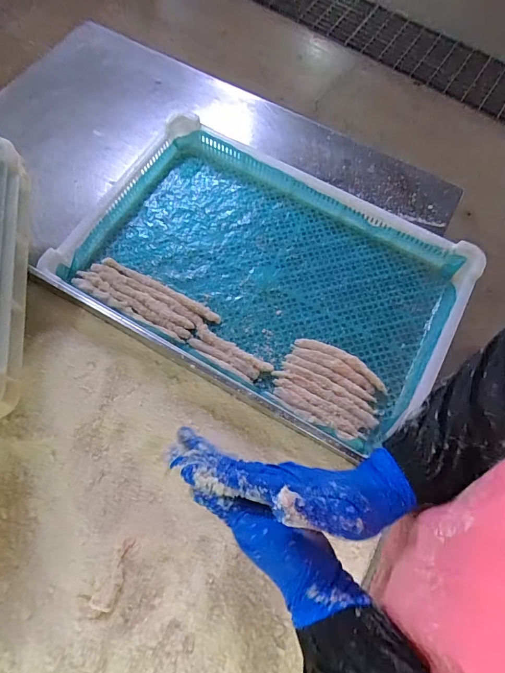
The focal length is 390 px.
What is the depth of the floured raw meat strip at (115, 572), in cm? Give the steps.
Edges: (134, 539), (96, 613)
Real size ≈ 9.8 cm
Size in pixels = √((134 - 96)² + (613 - 539)²) = 83 px
Distance = focal length · real size / size in pixels = 390 · 9.8 / 83 = 46.0 cm
